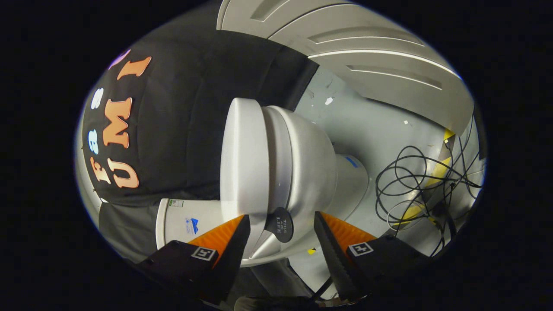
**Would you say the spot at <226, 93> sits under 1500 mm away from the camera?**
yes

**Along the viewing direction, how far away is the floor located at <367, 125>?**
I'd estimate 468 mm.

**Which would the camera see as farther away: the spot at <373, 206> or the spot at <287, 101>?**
The spot at <287, 101>, I'd say.

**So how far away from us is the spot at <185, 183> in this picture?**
About 1054 mm from the camera.

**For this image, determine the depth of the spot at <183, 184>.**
I'd estimate 1048 mm.

